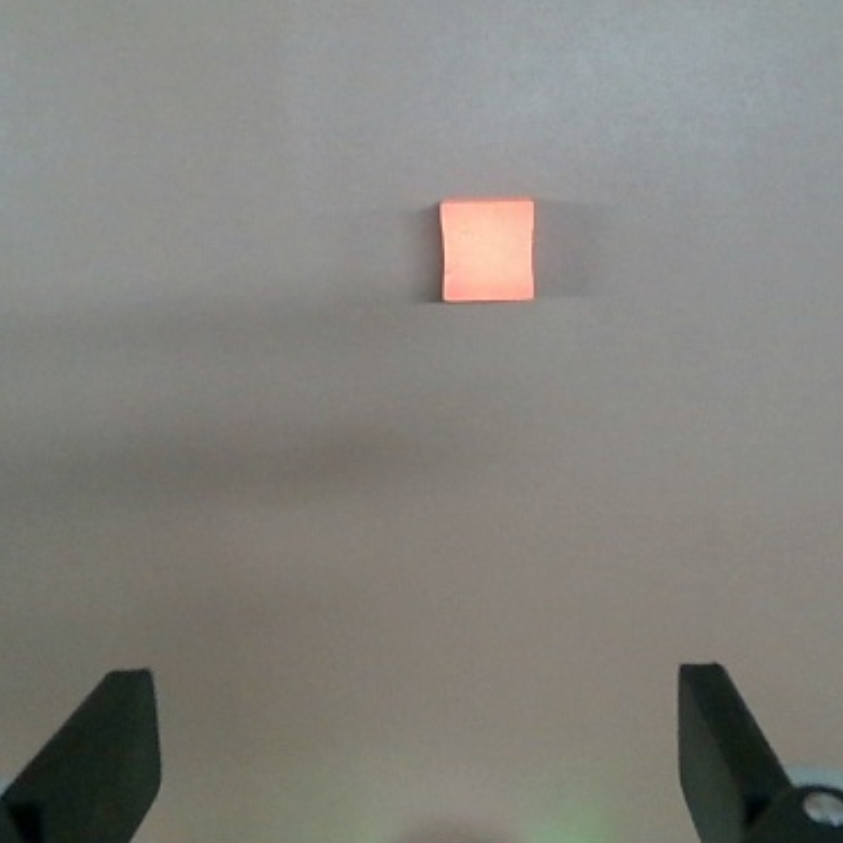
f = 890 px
claw tip to the small matte orange block near 484,232 distance (centimetres) = 43.5
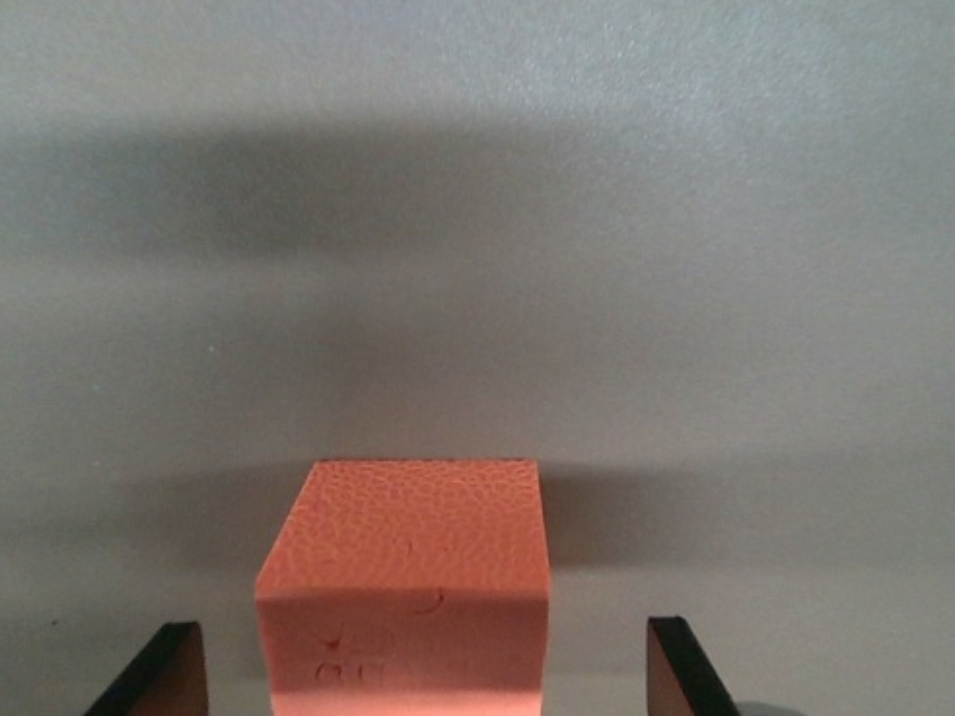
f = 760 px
claw tip to the block near 405,574 distance (centimetres) = 2.7
